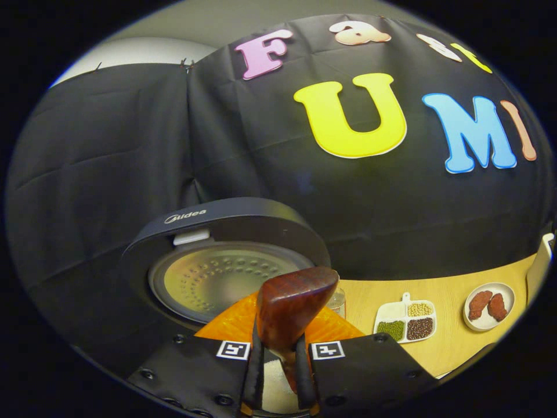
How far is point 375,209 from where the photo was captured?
0.489 meters

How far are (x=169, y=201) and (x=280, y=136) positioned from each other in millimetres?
503

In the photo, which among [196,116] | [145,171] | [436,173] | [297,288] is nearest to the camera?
[297,288]

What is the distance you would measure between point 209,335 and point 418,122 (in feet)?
2.104

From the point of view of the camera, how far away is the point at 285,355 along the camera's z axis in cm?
7.3

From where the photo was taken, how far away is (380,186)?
0.467m

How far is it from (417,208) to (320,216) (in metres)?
0.307

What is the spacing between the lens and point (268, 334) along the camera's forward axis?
6.8cm

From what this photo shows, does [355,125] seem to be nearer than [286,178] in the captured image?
Yes

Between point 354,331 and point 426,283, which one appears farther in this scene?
point 426,283

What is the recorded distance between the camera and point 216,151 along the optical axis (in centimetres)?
64.3

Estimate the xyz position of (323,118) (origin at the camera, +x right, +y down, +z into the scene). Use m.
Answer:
(0.132, -0.304, 0.478)

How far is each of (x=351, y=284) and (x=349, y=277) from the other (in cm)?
5.0

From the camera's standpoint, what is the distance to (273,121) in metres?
0.547

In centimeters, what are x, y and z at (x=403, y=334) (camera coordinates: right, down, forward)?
(28.3, 31.8, 25.0)

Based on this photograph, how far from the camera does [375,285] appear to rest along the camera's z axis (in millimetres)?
486

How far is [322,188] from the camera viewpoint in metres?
0.540

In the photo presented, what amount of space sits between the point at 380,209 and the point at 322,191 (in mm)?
185

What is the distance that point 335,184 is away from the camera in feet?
1.713

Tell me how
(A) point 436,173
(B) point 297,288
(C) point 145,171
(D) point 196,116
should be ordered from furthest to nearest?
(D) point 196,116 > (C) point 145,171 > (A) point 436,173 > (B) point 297,288

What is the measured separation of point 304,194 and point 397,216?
0.297 meters

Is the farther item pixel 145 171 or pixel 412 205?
pixel 145 171

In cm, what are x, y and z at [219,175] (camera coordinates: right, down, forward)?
(-22.2, -14.2, 65.8)
